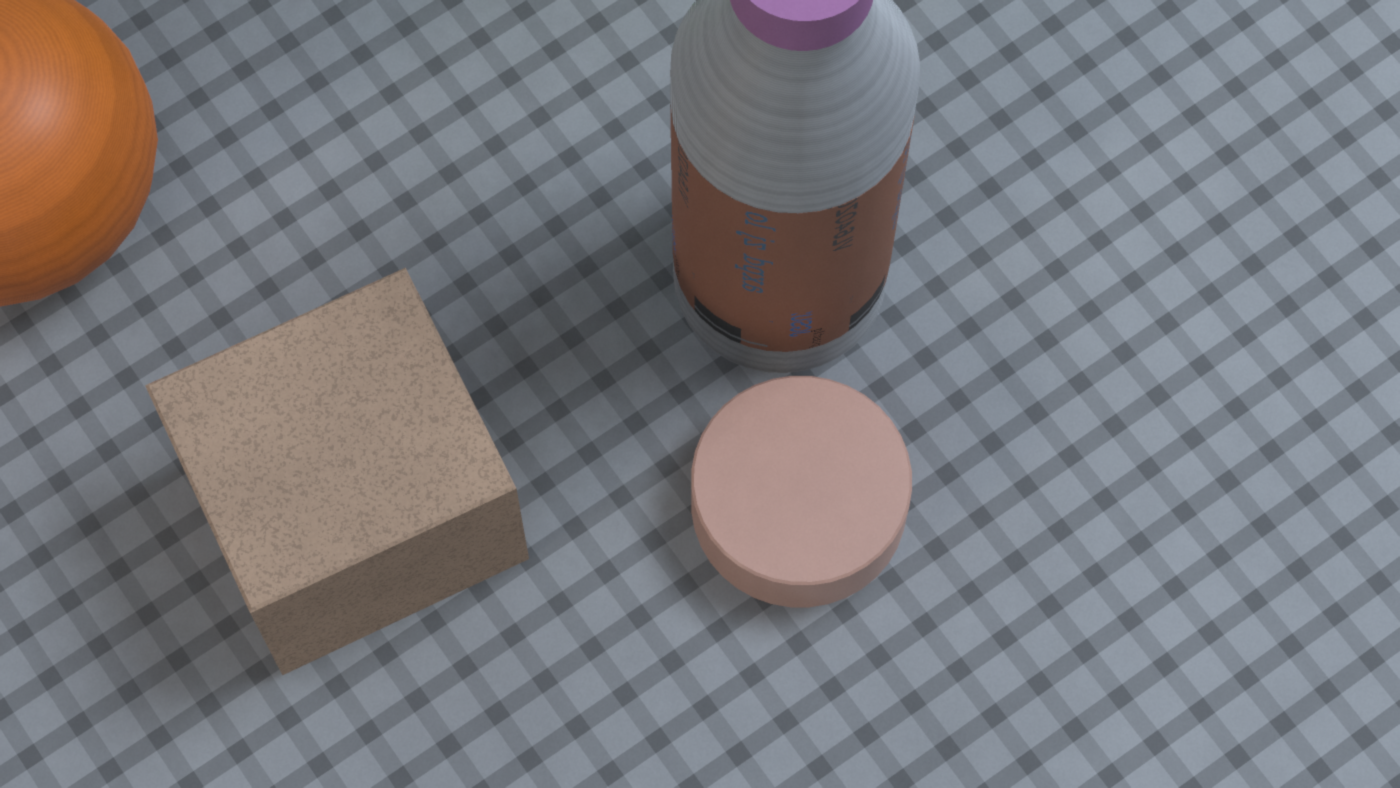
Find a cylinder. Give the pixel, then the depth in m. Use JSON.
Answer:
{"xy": [800, 491], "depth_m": 0.697}

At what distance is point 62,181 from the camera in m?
0.68

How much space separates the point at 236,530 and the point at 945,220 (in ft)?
0.66

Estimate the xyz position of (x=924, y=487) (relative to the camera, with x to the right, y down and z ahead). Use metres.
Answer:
(0.055, 0.023, 0.718)

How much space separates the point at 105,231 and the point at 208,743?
0.408 feet

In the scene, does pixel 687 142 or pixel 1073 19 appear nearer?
pixel 687 142

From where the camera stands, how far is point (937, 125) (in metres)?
0.75

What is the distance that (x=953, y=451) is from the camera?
0.72m

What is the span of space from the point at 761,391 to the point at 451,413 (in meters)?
0.08

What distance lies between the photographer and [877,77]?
0.61 meters

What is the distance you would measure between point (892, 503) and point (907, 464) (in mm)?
11

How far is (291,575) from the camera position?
0.65 metres

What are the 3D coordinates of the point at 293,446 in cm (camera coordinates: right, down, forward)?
(-9.2, 1.2, 66.2)

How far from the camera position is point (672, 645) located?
0.70m

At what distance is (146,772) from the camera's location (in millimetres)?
693

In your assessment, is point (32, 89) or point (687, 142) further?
point (32, 89)

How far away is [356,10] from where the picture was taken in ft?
2.50

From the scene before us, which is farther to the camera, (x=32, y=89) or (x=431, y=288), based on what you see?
(x=431, y=288)
